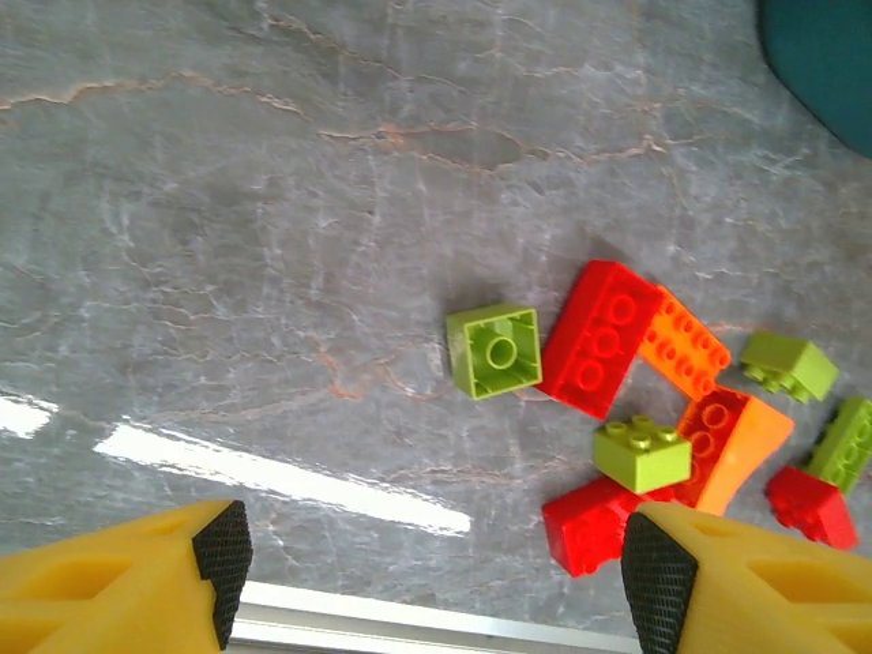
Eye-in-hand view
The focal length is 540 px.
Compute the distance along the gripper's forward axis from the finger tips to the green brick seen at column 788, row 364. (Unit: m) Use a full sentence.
Along the tool axis, the green brick seen at column 788, row 364 sits beyond the tool tip by 0.168 m.

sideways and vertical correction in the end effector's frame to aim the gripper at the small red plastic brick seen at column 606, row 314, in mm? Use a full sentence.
To line the gripper up with the small red plastic brick seen at column 606, row 314 in its own frame, it should move 74 mm right and 24 mm down.

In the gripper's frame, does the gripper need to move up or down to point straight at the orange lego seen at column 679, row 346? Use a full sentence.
For pointing at the orange lego seen at column 679, row 346, the required vertical shift in gripper coordinates is down.

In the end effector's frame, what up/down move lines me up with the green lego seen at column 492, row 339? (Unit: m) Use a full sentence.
The up/down offset of the green lego seen at column 492, row 339 from the tool axis, in gripper coordinates, is 0.024 m down.

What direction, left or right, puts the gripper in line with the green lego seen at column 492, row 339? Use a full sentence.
In this image, the green lego seen at column 492, row 339 sits on the gripper's right.

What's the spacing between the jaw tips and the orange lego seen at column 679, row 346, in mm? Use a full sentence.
The orange lego seen at column 679, row 346 lies roughly 211 mm from the fingertips.

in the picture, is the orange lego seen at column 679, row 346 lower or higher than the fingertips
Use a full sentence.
The orange lego seen at column 679, row 346 is higher in the picture.

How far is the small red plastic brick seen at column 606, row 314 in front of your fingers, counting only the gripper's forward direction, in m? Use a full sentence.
The approach depth from the fingertips to the small red plastic brick seen at column 606, row 314 is about 0.144 m.

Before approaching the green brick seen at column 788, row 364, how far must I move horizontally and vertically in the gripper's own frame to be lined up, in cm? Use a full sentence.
In the gripper's own frame, pointing the fingers straight at the green brick seen at column 788, row 364 calls for a shift of 17.8 cm right and 6.2 cm down.

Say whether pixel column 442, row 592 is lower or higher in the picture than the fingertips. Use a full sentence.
In the picture, pixel column 442, row 592 appears lower than the fingertips.

